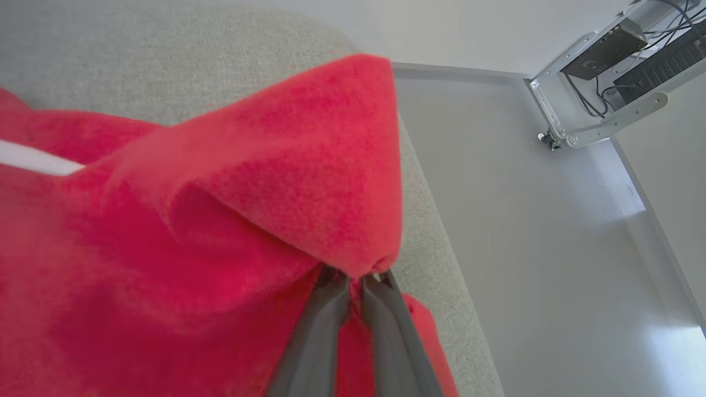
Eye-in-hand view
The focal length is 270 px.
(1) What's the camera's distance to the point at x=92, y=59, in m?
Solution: 0.177 m.
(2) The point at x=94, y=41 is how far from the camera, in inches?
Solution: 7.3 in.
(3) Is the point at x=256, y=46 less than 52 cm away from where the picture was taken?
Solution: Yes.
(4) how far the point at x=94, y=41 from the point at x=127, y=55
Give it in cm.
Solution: 2.6 cm.
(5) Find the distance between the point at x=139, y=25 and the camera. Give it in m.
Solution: 0.204 m.
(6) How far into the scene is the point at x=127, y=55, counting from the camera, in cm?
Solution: 18.8 cm.
